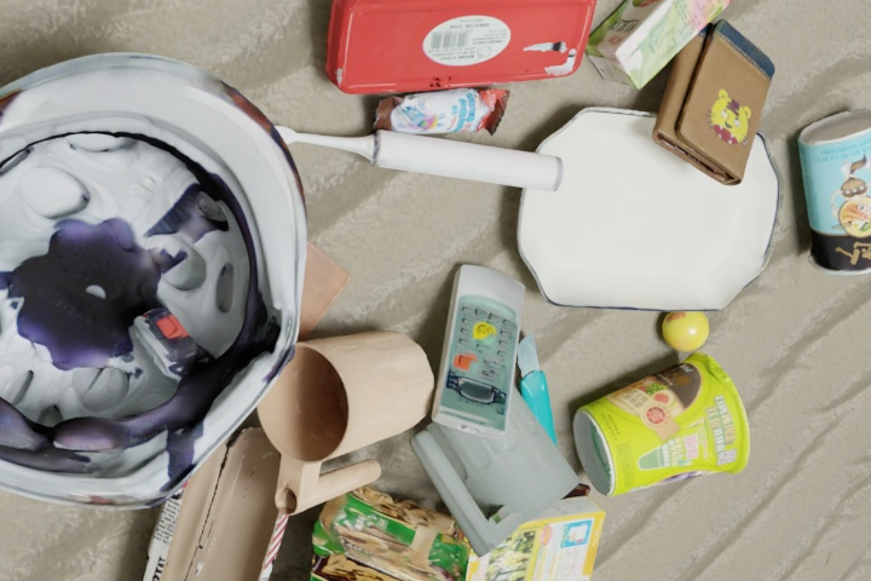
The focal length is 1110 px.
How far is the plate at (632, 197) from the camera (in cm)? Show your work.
Edge pixels: (517, 210), (778, 209)
True span across the line of sight ≈ 21.5 cm
Apparent span = sqrt((778 - 517)^2 + (210 - 209)^2) = 261 px
Distance from the camera = focal length * true span / apparent span = 1110 * 21.5 / 261 = 91.4 cm
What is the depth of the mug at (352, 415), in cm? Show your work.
Edge pixels: (302, 341), (301, 513)
True span across the line of sight ≈ 12.2 cm
Apparent span = sqrt((302 - 301)^2 + (513 - 341)^2) = 172 px
Distance from the camera = focal length * true span / apparent span = 1110 * 12.2 / 172 = 78.7 cm
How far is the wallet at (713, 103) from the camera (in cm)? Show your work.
Edge pixels: (736, 29), (694, 167)
True span across the line of sight ≈ 11.4 cm
Apparent span = sqrt((736 - 694)^2 + (167 - 29)^2) = 144 px
Distance from the camera = focal length * true span / apparent span = 1110 * 11.4 / 144 = 87.9 cm
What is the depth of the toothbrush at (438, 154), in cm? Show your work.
Edge pixels: (280, 134), (562, 174)
True span across the line of sight ≈ 20.2 cm
Apparent span = sqrt((562 - 280)^2 + (174 - 134)^2) = 285 px
Distance from the camera = focal length * true span / apparent span = 1110 * 20.2 / 285 = 78.7 cm
